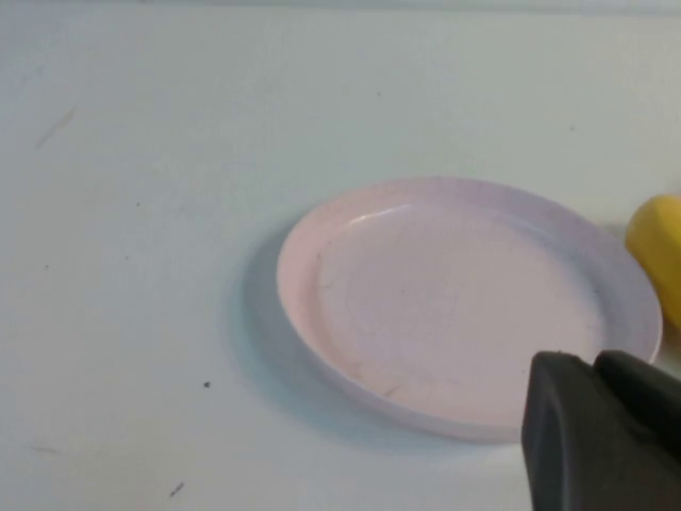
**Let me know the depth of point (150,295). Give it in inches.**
Somewhere near 13.3 inches.

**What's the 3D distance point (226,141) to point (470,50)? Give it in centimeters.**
Roughly 27.4 centimeters.

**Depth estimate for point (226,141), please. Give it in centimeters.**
Its depth is about 47.2 centimeters.

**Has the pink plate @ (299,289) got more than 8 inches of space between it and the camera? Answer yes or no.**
Yes

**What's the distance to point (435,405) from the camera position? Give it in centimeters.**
That's 28.2 centimeters.

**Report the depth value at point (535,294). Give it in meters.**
About 0.338 meters from the camera.

